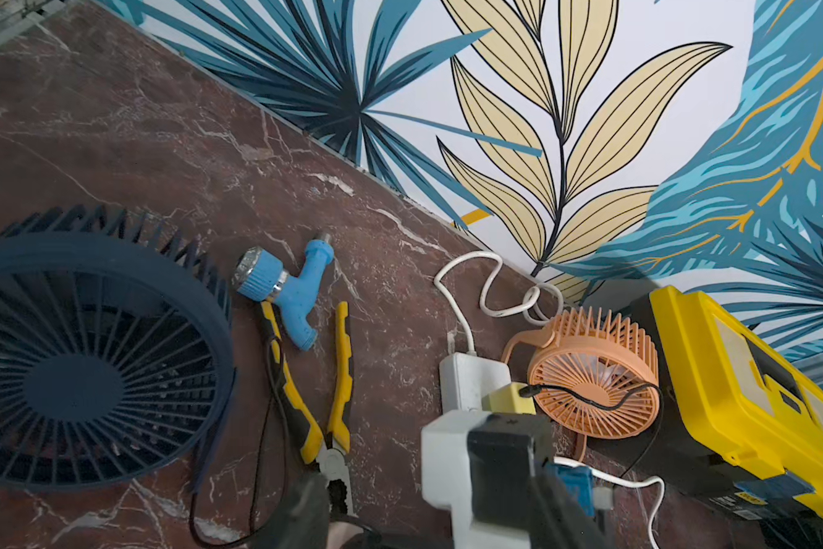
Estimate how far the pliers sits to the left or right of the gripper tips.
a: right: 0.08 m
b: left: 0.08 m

b: left: 0.08 m

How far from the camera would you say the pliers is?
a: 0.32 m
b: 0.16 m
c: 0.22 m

a: 0.32 m

